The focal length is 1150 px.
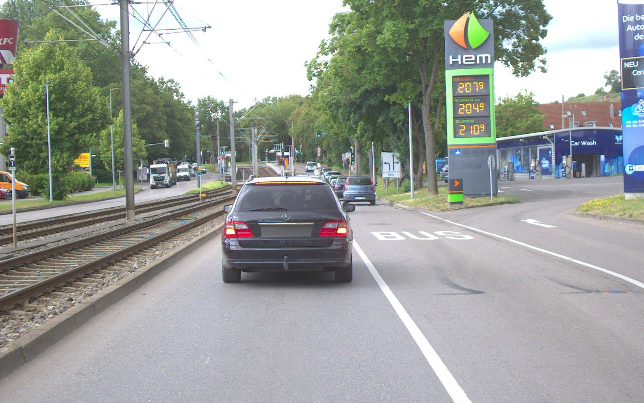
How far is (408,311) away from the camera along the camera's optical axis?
1289cm

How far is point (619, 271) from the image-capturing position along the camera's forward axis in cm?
1765

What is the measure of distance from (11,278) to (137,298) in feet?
11.7

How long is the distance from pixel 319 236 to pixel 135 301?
7.96 ft

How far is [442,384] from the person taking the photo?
8.46m

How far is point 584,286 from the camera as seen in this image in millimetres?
15718

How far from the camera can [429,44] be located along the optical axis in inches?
2194

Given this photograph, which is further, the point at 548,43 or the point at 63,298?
the point at 548,43

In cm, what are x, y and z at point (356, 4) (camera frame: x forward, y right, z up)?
(5120, 163, 853)

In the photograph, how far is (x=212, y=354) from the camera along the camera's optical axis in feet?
32.5

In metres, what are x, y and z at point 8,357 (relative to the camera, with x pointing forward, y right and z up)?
(9.02, -2.44, -1.24)

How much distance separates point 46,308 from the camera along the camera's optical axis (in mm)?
12608

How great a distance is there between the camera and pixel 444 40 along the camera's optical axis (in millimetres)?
52291

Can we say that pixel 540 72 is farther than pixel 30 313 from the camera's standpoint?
Yes

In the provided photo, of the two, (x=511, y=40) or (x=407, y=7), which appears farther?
(x=511, y=40)

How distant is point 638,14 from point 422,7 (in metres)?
15.6

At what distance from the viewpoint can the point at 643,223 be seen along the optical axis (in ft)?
96.8

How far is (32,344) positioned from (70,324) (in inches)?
47.6

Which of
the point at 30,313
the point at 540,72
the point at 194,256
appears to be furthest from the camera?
the point at 540,72

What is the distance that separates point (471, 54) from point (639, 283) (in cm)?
3358

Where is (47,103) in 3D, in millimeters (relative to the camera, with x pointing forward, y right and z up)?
(79792, -18896, 6446)

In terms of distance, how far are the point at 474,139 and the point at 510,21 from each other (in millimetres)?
8404

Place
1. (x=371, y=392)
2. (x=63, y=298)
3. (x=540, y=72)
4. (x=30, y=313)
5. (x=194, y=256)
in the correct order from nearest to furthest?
(x=371, y=392), (x=30, y=313), (x=63, y=298), (x=194, y=256), (x=540, y=72)
